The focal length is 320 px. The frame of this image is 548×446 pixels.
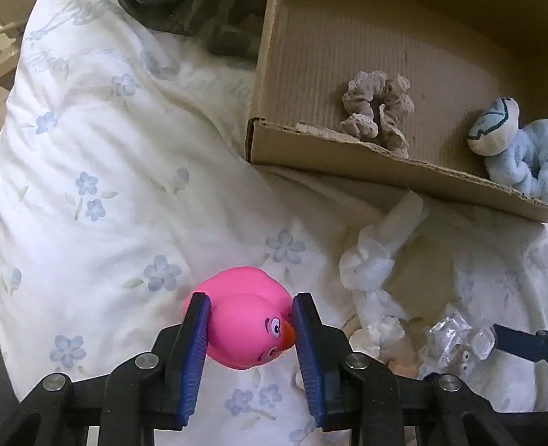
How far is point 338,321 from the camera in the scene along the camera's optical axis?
177 mm

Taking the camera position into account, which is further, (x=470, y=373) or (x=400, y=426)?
(x=470, y=373)

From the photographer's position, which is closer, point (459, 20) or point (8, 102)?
point (8, 102)

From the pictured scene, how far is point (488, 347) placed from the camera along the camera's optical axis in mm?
173

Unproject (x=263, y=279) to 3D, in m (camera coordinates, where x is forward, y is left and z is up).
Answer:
(0.130, 0.004, -0.023)

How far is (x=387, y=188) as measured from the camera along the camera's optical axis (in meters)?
0.193

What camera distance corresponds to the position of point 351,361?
0.078 m

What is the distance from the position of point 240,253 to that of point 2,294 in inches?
6.39

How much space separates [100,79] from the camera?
0.593 feet

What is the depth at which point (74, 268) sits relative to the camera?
15.8 cm

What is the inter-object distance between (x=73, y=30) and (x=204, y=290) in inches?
9.82

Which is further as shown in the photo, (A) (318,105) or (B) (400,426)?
(A) (318,105)

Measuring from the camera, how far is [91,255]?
163 millimetres

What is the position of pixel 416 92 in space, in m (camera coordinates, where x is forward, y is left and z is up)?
(0.208, -0.111, 0.098)

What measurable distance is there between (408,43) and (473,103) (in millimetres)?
74

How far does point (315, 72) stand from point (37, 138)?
0.673 ft

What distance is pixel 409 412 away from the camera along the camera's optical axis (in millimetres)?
66

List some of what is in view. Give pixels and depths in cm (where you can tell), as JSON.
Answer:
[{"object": "cardboard box", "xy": [362, 154]}, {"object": "white knotted cloth", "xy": [378, 249], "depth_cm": 16.7}, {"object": "beige scrunchie", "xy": [378, 111], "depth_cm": 19.8}, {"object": "flowered bedding", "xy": [91, 157], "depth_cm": 17.4}, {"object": "pink rubber duck", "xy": [247, 323], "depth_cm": 10.9}, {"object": "light blue plush", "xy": [526, 157]}]
